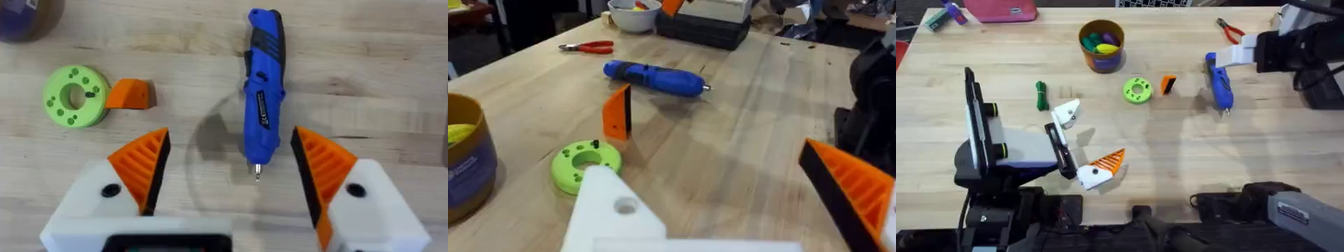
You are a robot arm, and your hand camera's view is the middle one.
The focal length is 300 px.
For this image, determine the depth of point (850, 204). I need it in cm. 15.8 cm
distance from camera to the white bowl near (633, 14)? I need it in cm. 79.6 cm
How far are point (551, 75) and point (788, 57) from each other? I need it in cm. 57.8 cm
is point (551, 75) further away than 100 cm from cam no
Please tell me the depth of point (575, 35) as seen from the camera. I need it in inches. 32.5 in
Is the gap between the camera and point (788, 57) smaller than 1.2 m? yes
